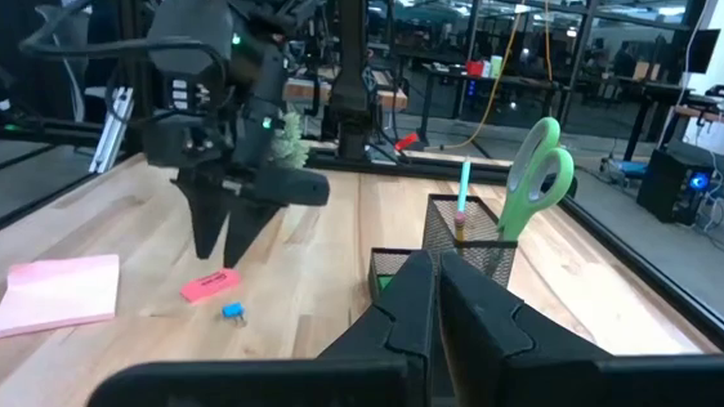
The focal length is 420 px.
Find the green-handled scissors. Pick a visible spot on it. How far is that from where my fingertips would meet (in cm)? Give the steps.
Where the fingertips would meet: pixel (445, 266), depth ≈ 10.9 cm
Green-handled scissors: pixel (541, 155), depth ≈ 30.6 cm
Ahead = object depth - fingertip depth = 30.6 - 10.9 = 19.7 cm
Right of the fingertips ≈ 9.0 cm
Down from the fingertips ≈ -4.8 cm
Straight-line distance = sqrt(ahead^2 + right^2 + down^2) = sqrt(19.7^2 + 9.0^2 + (-4.8)^2) = 22.2 cm
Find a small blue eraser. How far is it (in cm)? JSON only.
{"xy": [232, 309], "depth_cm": 35.5}
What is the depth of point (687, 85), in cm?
353.5
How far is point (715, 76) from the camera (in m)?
3.634
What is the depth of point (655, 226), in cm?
307.4
